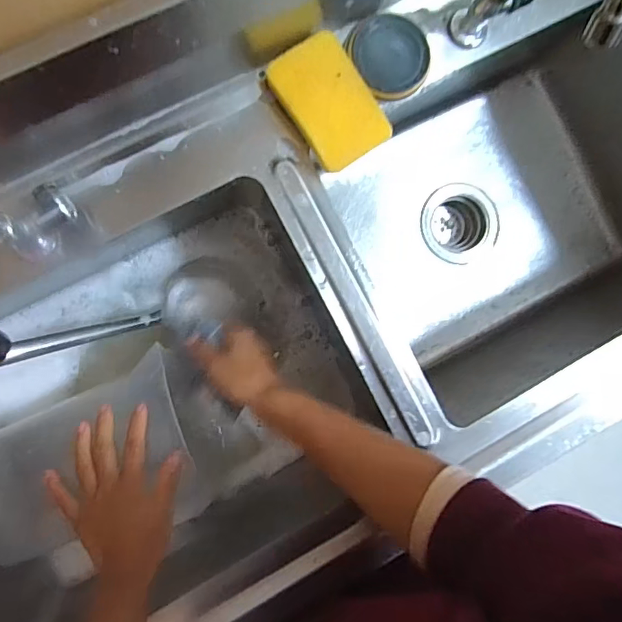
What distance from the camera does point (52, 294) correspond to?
0.561 m

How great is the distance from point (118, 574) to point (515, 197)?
25.21 inches

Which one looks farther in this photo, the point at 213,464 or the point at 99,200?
the point at 213,464

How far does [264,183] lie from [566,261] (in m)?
0.509

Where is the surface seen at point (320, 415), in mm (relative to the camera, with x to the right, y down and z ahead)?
(7, 84, 417)

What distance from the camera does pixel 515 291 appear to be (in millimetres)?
692

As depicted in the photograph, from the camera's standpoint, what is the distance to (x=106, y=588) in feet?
1.417

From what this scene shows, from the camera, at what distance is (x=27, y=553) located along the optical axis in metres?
0.529

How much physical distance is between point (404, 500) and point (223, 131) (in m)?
0.343

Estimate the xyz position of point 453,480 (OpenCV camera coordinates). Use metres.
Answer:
(0.098, 0.115, 0.357)

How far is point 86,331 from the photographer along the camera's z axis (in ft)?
1.706

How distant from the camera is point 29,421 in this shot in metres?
0.540

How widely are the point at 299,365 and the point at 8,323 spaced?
340 mm

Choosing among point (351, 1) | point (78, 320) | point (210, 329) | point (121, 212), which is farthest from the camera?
point (78, 320)

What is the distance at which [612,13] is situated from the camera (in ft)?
0.996

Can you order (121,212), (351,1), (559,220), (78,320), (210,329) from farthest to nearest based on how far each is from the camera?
(559,220) > (78,320) > (210,329) > (121,212) > (351,1)

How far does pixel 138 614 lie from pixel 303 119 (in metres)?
0.441

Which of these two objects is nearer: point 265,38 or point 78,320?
point 265,38

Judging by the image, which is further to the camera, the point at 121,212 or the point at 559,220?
the point at 559,220

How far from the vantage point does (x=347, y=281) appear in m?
0.454

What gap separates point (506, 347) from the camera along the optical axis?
0.628 metres

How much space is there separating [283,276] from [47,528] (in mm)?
392

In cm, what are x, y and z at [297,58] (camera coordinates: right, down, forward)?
(-1.2, -22.4, 41.5)
